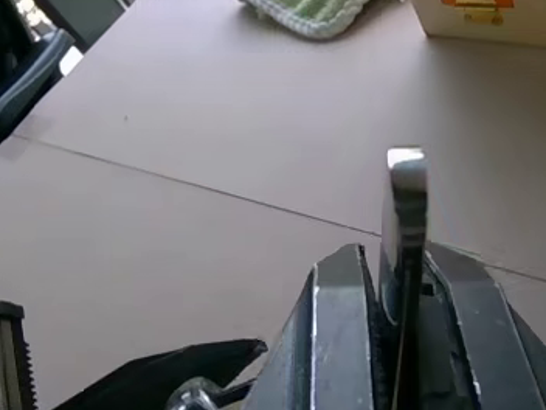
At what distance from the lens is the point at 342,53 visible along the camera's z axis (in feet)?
1.394

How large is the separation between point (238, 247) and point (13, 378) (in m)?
0.177

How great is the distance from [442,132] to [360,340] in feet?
0.873

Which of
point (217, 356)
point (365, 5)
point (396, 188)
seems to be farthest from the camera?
point (365, 5)

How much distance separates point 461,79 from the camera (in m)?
0.333

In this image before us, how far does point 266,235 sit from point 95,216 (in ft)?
0.551

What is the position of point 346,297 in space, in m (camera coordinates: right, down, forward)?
(0.009, 0.012, 0.076)

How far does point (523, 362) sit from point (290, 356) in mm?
26

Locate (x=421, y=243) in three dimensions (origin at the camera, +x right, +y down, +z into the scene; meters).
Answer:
(0.016, 0.004, 0.065)

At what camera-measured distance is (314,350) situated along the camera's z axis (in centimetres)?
6.8

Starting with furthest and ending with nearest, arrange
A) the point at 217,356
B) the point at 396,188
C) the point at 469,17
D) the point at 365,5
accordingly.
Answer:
the point at 365,5 > the point at 469,17 > the point at 217,356 > the point at 396,188

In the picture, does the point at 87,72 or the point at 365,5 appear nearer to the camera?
the point at 365,5

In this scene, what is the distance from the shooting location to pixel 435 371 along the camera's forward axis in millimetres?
64

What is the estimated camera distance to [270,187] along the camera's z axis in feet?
1.210

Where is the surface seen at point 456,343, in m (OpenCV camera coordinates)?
(0.021, 0.016, 0.068)

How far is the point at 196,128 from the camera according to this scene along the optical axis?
463 millimetres

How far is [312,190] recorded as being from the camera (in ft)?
1.137

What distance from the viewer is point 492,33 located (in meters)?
0.327

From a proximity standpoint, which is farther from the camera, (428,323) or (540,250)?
(540,250)

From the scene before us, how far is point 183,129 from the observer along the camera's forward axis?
47.3 cm

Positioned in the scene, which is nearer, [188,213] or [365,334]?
[365,334]

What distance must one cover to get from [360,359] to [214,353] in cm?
11.9
